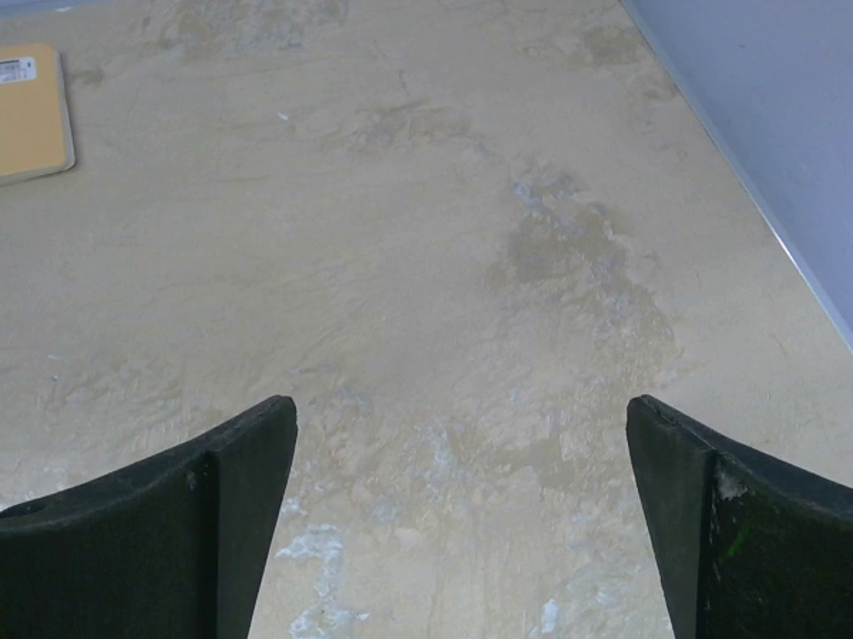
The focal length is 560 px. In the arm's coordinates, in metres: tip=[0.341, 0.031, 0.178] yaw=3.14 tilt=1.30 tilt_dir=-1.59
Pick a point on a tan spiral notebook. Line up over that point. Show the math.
Tan spiral notebook: at (36, 135)
Spot straight below the gripper: (444, 499)
Gap right in the picture ≈ -0.259 m
Gap up in the picture ≈ 0.218 m
Picture right, in the arm's axes = (cos(yaw), sin(yaw)) = (cos(3.14), sin(3.14)) = (-1.000, 0.002)
Picture up, in the arm's axes = (-sin(yaw), cos(yaw)) = (-0.002, -1.000)
Move = gap right · picture right + gap up · picture up = -0.259 · (-1.000, 0.002) + 0.218 · (-0.002, -1.000) = (0.259, -0.219) m
Goal = tip + move = (0.341, 0.031) + (0.259, -0.219) = (0.600, -0.188) m
Distance to move = √(0.259² + (-0.219)²) = 0.339 m
Already lined up (within 0.02 m)? 0.339 ≥ 0.02, so no
